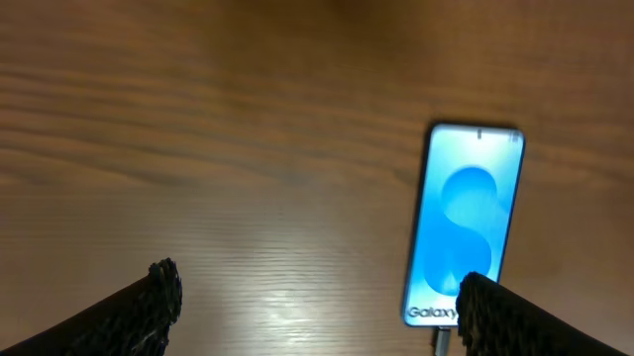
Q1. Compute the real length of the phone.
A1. 0.157 m

